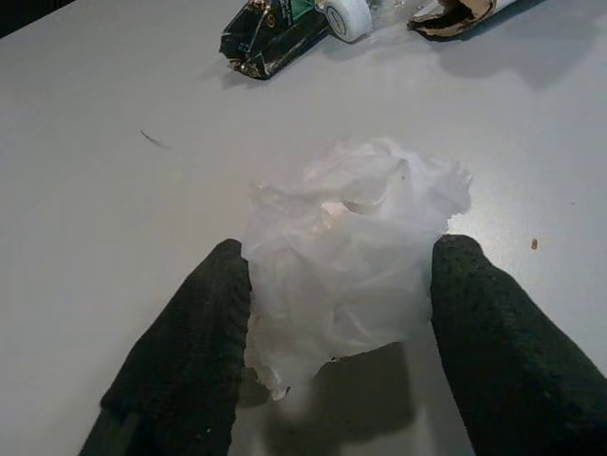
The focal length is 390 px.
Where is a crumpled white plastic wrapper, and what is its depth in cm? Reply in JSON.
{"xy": [356, 247], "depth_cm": 8.4}
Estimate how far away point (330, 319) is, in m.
0.09
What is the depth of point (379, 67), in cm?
21.5
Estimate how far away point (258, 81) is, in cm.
24.1
